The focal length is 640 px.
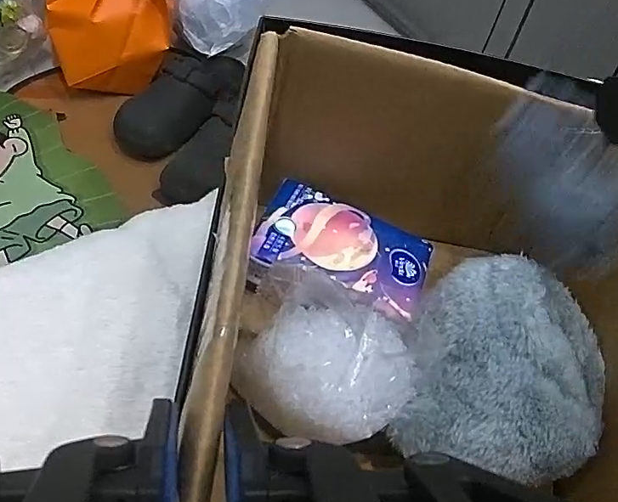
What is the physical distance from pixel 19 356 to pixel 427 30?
1.23 metres

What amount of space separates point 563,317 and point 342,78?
0.389ft

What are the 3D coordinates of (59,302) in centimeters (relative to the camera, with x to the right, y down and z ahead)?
(-9.9, 2.1, 23.9)

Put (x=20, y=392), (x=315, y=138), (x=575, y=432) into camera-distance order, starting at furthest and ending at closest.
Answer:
(x=315, y=138) → (x=20, y=392) → (x=575, y=432)

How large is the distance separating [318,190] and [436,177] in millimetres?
52

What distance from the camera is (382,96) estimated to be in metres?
0.24

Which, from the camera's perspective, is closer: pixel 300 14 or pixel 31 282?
pixel 31 282

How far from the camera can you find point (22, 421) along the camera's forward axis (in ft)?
0.68

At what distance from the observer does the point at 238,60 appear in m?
1.06

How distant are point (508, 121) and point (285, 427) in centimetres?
14.4

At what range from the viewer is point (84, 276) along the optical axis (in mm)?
250

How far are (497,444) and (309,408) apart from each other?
0.06m

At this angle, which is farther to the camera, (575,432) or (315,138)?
(315,138)

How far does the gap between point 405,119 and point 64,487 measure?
20.0cm

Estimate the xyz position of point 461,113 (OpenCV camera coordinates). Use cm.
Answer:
(6.1, -5.3, 24.0)

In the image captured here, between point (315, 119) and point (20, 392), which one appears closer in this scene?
point (20, 392)

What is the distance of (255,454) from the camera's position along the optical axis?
0.333 feet

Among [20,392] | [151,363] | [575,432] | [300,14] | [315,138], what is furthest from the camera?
[300,14]

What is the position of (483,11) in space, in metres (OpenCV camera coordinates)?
(0.351, -0.459, 1.140)

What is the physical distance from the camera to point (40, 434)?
20.6 centimetres

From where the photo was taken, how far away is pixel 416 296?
0.25 m

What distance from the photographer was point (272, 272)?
23.9 centimetres

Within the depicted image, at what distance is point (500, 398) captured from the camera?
183mm
